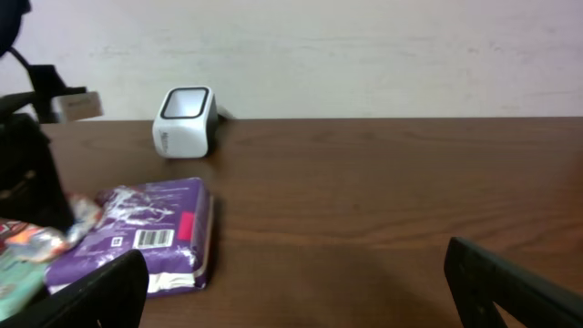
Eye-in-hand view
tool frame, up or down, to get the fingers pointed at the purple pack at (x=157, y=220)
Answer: It's down.
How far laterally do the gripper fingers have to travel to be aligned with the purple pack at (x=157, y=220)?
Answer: Approximately 4.9 inches left.
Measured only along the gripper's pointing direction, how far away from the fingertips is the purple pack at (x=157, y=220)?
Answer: 6.2 inches forward.
